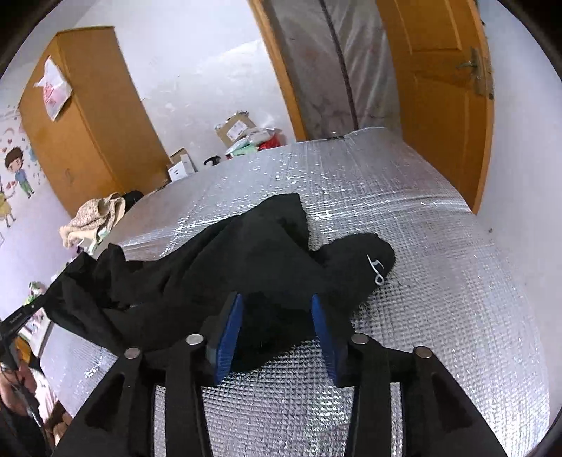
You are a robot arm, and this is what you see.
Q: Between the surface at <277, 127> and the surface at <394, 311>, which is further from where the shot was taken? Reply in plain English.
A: Comparing the surface at <277, 127> and the surface at <394, 311>, the more distant object is the surface at <277, 127>.
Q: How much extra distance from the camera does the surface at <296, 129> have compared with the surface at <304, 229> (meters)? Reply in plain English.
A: From the viewpoint, the surface at <296, 129> is farther than the surface at <304, 229> by approximately 0.989 m.
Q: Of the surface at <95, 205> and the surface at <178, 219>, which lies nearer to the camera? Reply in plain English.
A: Weighing the surface at <95, 205> against the surface at <178, 219> for camera distance, the nearer is the surface at <178, 219>.
